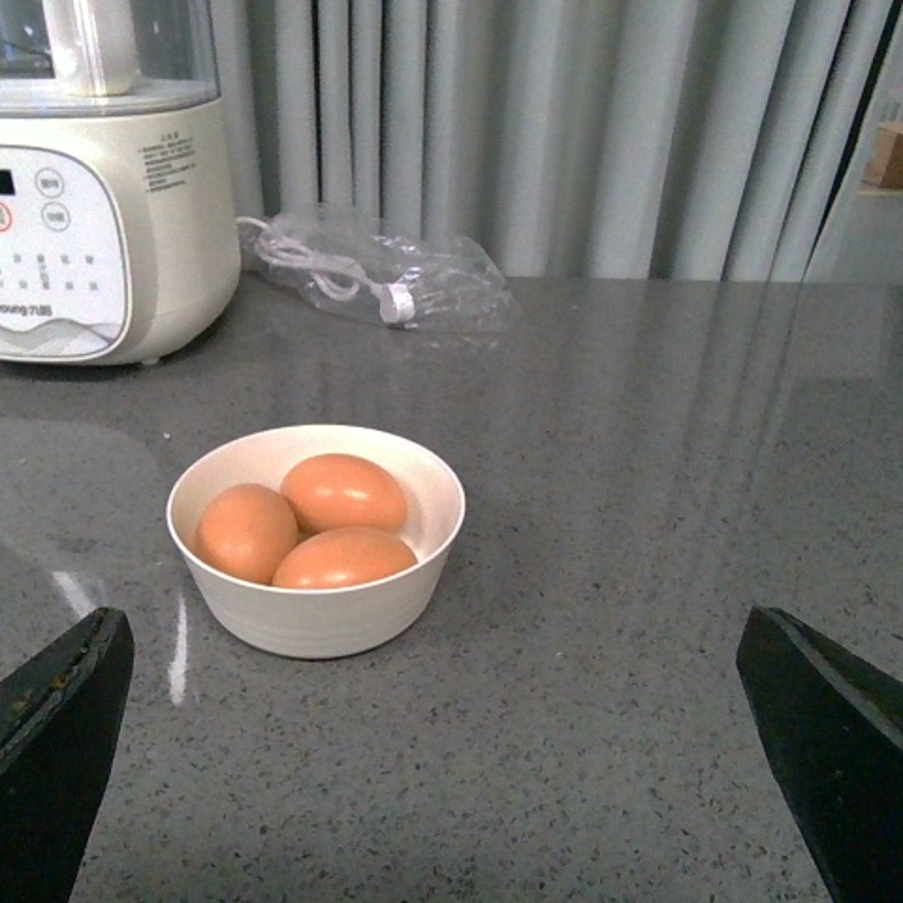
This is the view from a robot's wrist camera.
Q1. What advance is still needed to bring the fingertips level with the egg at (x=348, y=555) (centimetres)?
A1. 14.4 centimetres

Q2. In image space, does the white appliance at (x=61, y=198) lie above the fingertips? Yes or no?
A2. yes

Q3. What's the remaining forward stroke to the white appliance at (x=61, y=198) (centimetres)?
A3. 37.1 centimetres

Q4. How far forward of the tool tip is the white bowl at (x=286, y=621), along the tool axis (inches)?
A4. 4.9 inches

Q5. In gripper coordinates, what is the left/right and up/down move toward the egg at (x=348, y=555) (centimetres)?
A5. left 1.3 centimetres, down 9.8 centimetres

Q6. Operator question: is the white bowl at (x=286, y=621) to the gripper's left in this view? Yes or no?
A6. yes

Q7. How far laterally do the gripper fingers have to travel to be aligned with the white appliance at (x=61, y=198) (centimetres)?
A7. left 18.2 centimetres

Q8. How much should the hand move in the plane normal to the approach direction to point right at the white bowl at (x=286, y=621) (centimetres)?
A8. left 3.4 centimetres, down 11.2 centimetres

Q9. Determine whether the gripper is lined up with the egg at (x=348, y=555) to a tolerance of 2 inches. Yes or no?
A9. no

